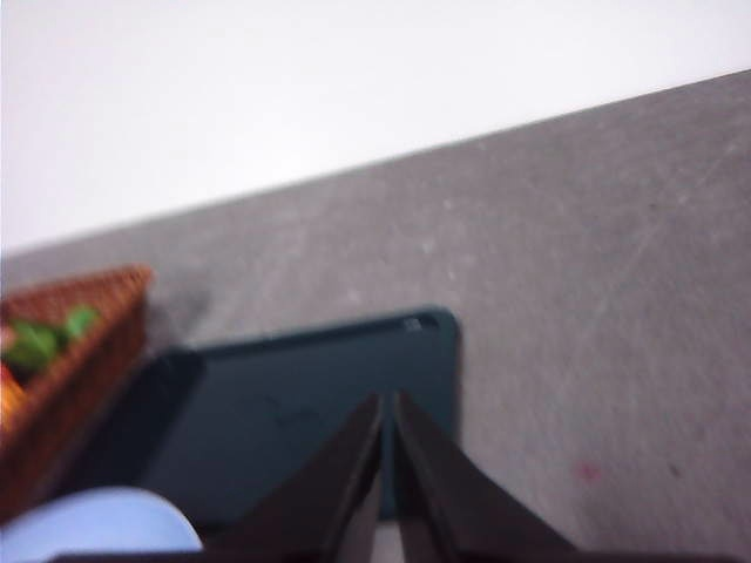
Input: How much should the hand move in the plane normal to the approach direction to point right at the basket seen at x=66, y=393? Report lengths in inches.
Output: 8.8 in to the left, 5.4 in down
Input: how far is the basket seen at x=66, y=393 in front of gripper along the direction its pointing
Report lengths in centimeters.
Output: ~21.6 cm
